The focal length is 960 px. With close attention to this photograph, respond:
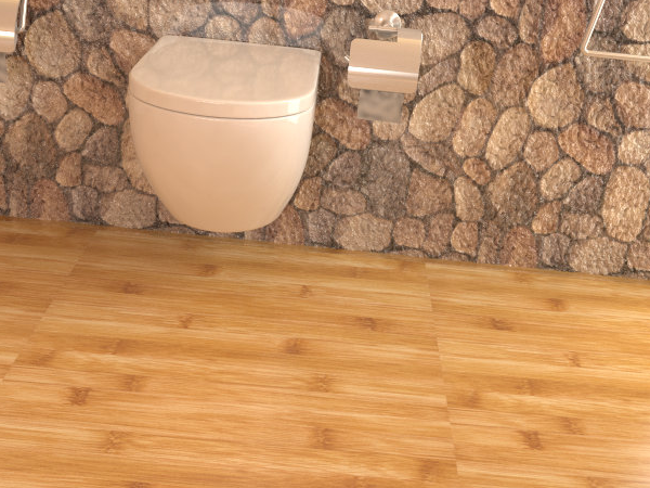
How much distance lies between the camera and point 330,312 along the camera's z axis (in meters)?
2.14

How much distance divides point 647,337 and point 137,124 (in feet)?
4.01

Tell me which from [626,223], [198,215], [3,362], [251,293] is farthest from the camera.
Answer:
[626,223]

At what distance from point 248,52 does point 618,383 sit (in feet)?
3.48

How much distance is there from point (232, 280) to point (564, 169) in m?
0.84

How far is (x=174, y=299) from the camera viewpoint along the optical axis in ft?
6.98

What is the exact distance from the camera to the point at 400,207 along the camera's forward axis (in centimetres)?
238

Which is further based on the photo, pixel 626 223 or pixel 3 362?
pixel 626 223

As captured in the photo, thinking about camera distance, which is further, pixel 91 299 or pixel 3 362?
pixel 91 299

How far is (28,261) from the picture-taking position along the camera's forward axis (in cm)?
223

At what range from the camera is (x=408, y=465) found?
1653 mm

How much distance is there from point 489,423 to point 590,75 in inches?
35.5

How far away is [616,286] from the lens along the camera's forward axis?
2.42 metres

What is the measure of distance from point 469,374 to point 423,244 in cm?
54

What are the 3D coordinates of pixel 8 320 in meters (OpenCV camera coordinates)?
(-0.65, 0.16, 1.98)

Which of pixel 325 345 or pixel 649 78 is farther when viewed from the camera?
pixel 649 78

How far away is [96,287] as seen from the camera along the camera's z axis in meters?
2.14

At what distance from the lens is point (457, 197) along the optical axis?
2.36 metres

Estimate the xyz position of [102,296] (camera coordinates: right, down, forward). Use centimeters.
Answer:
(-49, 12, 211)

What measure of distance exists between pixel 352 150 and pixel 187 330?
62 centimetres

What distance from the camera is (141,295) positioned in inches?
83.9

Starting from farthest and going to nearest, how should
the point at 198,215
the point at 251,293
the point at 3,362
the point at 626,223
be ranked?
the point at 626,223
the point at 251,293
the point at 198,215
the point at 3,362

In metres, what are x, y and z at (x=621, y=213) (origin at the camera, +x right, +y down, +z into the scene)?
(0.73, -0.08, 2.37)
